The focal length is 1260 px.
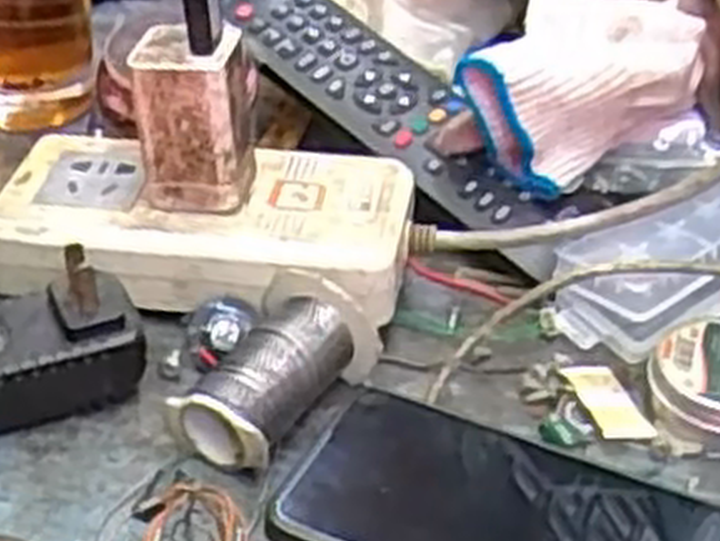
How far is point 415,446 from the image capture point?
38.9cm

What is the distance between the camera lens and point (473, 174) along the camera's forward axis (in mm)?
488

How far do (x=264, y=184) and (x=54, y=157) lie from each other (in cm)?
8.2

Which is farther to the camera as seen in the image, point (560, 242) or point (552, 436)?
point (560, 242)

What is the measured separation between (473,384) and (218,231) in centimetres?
10.4

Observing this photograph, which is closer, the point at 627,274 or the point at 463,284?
the point at 627,274

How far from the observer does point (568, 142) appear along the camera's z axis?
1.568 ft

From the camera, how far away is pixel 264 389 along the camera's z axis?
1.290ft

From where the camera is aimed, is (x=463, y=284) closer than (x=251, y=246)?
No

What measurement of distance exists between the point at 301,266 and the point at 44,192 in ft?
0.34

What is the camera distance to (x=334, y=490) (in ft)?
1.21

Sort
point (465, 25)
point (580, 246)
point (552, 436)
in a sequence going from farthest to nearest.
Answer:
point (465, 25)
point (580, 246)
point (552, 436)

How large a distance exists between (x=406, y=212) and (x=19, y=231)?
136mm

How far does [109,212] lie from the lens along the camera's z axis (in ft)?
1.47

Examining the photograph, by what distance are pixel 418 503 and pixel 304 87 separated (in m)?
0.21

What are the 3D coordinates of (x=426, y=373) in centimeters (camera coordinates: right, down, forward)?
(2.3, 3.6, 43.8)

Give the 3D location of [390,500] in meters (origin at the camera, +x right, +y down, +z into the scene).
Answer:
(0.009, 0.067, 0.367)

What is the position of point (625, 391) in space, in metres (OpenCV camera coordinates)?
(0.093, 0.042, 0.438)

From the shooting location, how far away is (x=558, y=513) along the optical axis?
37.2 cm

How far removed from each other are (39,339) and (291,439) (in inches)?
3.41

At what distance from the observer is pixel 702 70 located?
1.613 ft

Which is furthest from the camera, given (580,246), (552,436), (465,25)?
(465,25)

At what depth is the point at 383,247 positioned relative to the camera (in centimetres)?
43.3
